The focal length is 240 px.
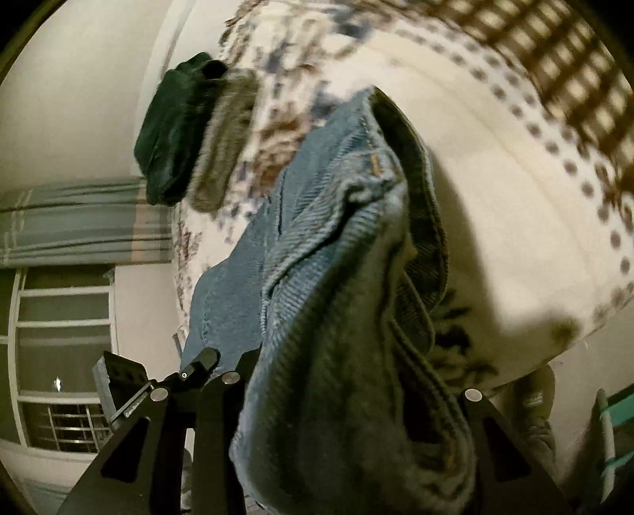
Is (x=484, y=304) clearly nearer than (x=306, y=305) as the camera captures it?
No

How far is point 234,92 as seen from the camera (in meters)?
0.349

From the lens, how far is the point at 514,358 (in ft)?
0.386

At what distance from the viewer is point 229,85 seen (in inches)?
13.46

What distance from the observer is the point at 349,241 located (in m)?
0.062

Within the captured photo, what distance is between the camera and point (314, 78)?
0.230 metres

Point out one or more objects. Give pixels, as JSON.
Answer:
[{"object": "barred window", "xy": [60, 357]}]

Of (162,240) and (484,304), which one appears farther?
(162,240)

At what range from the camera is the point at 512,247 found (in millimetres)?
124

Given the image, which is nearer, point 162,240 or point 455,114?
point 455,114

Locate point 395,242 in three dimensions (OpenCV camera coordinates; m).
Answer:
(0.023, -0.007, 0.065)

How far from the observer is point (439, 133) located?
14.5 cm

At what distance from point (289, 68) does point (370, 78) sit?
0.578ft

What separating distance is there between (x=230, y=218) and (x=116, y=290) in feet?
5.829

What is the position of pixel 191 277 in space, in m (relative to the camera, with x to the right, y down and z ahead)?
(-0.488, 0.038, 0.885)

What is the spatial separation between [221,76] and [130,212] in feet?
6.905

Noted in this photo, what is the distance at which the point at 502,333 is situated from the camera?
0.127 m

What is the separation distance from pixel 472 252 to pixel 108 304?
221.4cm
